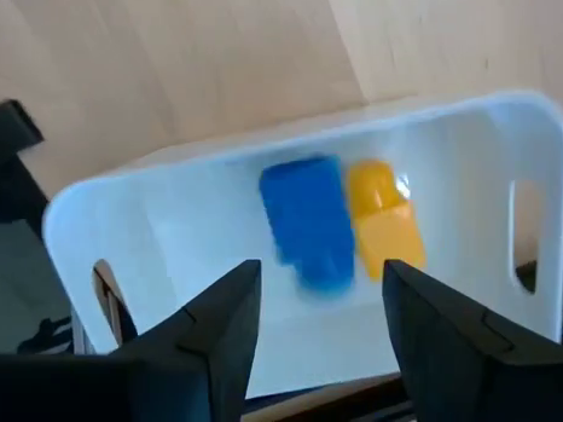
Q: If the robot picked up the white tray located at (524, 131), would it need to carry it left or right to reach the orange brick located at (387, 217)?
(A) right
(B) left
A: (B) left
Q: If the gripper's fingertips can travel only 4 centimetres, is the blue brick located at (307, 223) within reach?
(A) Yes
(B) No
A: (B) No
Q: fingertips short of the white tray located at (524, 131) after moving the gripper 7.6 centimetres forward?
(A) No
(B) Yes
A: (A) No
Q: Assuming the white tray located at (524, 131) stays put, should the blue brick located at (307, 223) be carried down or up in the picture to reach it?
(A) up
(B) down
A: (A) up
